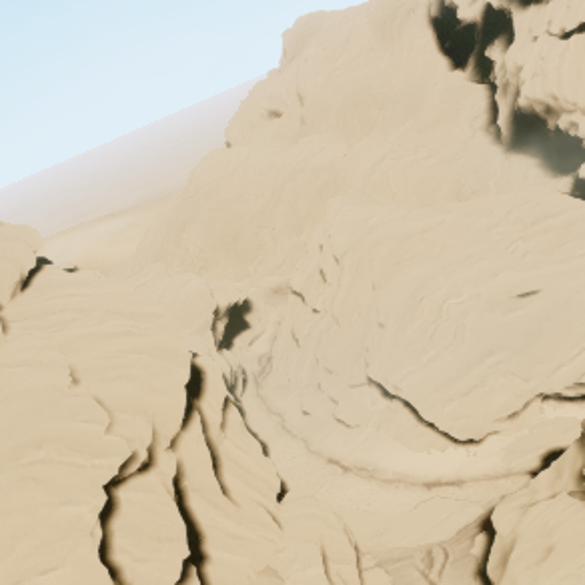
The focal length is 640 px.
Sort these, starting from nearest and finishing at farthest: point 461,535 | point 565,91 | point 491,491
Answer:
point 461,535
point 491,491
point 565,91

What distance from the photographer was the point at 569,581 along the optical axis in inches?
1060

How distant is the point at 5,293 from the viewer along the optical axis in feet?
104

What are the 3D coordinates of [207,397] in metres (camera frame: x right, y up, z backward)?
(-4.72, -5.44, -34.07)

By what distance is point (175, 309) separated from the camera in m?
56.8

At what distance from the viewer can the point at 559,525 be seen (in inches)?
1188

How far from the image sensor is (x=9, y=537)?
22.9m

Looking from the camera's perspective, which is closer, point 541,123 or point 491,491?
point 491,491

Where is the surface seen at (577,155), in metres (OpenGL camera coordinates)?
(28.22, 14.38, -70.59)

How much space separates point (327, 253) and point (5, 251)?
30232 millimetres

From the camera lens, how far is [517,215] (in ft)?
179

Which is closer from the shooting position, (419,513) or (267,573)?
(267,573)

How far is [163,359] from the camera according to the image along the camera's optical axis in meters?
31.4

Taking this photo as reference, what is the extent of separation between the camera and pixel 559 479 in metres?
34.0

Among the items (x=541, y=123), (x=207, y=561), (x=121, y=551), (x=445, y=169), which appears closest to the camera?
(x=121, y=551)

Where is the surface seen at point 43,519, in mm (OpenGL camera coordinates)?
(-9455, -8488, -23506)

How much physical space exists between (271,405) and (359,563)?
66.7 feet

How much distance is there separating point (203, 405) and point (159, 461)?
531 centimetres

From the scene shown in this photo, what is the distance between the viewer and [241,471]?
34702mm

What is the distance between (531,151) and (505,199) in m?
16.8

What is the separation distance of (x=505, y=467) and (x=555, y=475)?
9446 mm

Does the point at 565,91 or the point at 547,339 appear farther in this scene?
the point at 565,91

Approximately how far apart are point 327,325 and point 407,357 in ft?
32.9
